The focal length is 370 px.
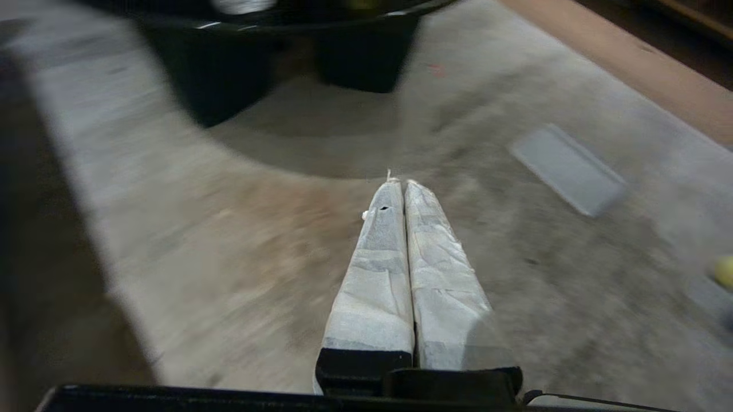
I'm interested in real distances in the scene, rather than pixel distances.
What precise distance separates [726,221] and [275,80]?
125.4 cm

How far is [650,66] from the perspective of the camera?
1.295 meters

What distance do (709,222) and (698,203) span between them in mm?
57

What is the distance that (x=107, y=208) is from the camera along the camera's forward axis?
0.803 meters

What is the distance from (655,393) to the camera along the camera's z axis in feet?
2.277

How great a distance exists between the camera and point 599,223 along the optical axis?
0.895 metres

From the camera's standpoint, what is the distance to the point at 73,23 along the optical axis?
3.741ft

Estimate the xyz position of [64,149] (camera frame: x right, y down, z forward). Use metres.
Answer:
(-0.717, -0.152, 0.875)

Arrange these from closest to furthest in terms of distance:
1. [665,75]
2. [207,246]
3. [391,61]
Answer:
[207,246]
[391,61]
[665,75]

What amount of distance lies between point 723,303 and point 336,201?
34.74 inches

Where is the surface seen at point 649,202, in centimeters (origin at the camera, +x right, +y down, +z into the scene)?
(72.9, -2.8, 94.5)

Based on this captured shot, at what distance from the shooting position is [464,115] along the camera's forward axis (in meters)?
1.060

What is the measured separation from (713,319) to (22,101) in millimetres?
1709

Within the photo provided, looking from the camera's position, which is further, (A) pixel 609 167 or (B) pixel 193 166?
(A) pixel 609 167

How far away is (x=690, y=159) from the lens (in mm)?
1047

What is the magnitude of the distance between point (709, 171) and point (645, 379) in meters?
0.690

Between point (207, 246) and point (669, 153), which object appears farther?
point (669, 153)

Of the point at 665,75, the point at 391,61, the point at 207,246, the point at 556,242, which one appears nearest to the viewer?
the point at 207,246

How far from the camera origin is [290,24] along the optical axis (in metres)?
0.488

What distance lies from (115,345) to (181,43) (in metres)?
0.576

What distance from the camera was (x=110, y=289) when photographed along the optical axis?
70.7 cm

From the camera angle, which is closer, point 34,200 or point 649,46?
point 34,200

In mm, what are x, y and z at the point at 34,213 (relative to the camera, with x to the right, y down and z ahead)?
(-702, -1, 780)
